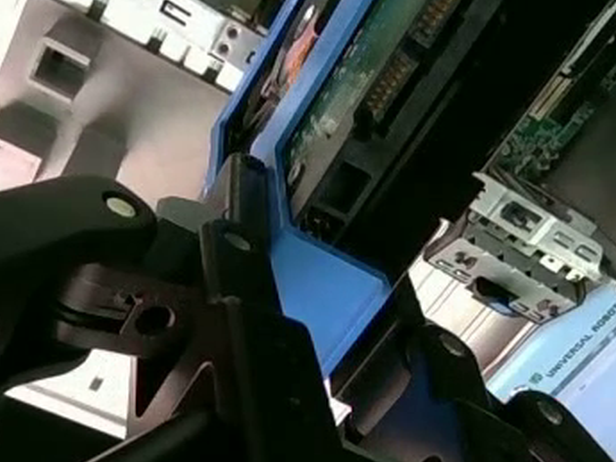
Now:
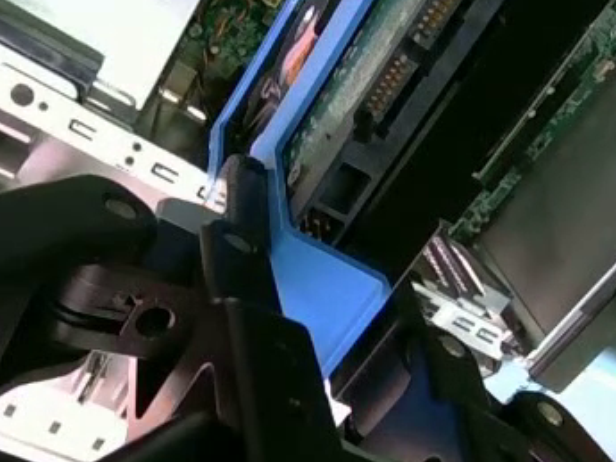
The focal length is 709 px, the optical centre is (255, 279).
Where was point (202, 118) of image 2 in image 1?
hidden
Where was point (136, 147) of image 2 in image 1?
[229, 37]
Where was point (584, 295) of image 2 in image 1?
out of view
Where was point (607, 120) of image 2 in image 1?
out of view
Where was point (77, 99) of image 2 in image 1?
out of view
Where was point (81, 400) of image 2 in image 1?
hidden
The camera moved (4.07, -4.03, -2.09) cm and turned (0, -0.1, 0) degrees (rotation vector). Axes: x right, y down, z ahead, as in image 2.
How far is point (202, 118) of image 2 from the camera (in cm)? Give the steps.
Same point in image 1: hidden, so can't triangulate
Estimated depth ≈ 41.1 cm
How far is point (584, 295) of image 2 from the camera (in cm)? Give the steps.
Same point in image 1: out of view, so can't triangulate
Estimated depth ≈ 35.2 cm
